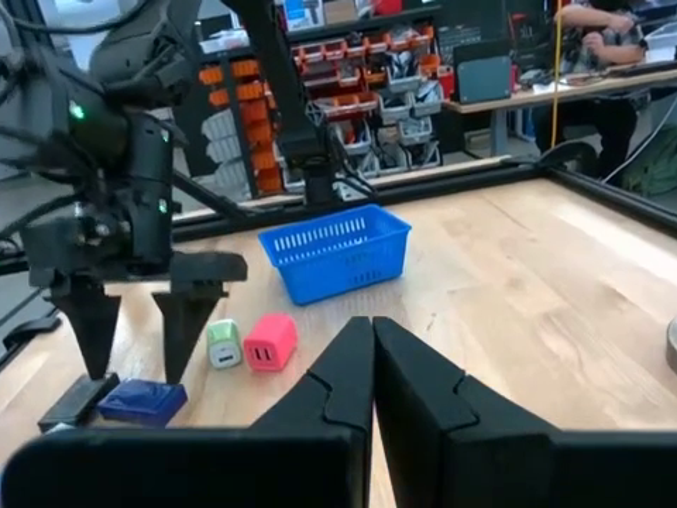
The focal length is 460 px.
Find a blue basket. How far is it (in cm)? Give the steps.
Location: (337, 253)
Edges: (280, 269), (406, 233)
Span in pixels = √((406 - 280)² + (269 - 233)²) = 131 px
Real span ≈ 13.7 cm
Depth = focal length · real span / span in pixels = 460 · 13.7 / 131 = 48.1 cm
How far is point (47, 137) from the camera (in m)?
0.278
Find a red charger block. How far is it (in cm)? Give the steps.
Location: (271, 340)
Edges: (270, 315), (270, 370)
Span in pixels = 370 - 315 = 55 px
Real span ≈ 4.8 cm
Depth = focal length · real span / span in pixels = 460 · 4.8 / 55 = 40.1 cm
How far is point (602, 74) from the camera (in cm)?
225.7
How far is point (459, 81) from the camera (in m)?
2.099
